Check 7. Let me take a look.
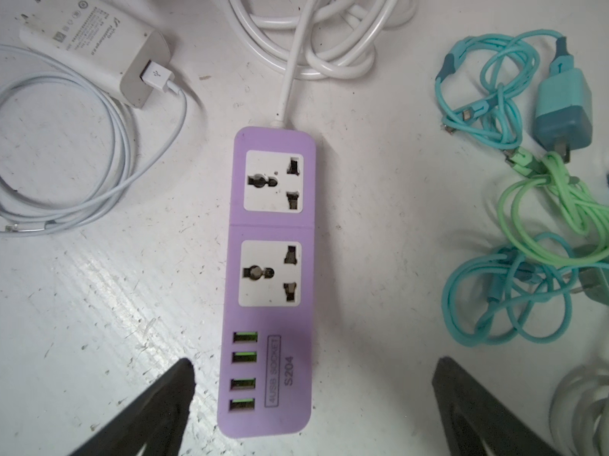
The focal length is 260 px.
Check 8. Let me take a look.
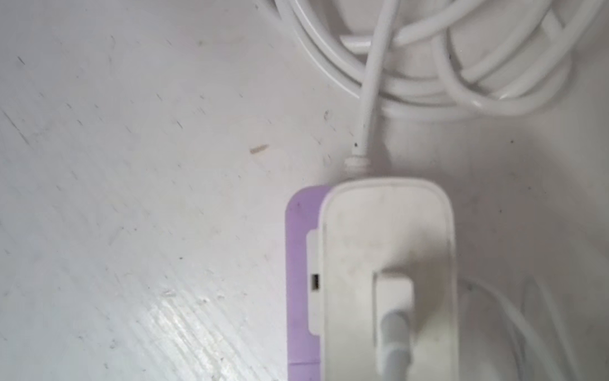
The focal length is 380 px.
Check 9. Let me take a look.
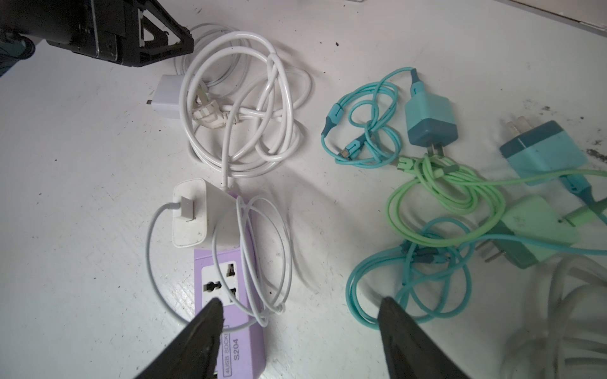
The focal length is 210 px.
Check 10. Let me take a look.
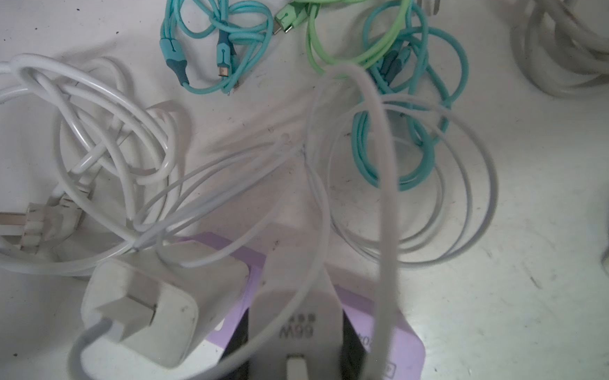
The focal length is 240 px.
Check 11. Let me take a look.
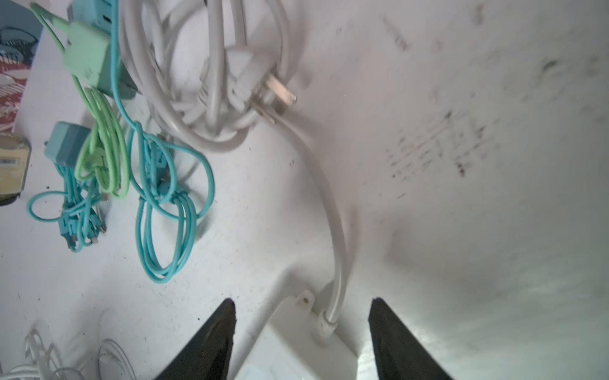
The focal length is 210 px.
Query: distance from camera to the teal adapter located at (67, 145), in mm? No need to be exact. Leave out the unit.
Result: 204
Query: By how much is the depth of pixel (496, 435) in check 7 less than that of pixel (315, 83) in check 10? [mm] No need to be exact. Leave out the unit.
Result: 115
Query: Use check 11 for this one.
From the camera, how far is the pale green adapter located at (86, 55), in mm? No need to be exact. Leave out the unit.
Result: 175
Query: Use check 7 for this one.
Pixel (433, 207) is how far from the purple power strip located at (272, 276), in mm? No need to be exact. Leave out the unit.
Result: 133
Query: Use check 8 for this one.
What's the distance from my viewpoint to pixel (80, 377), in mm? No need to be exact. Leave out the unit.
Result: 177
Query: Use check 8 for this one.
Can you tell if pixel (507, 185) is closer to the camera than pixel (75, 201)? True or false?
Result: true
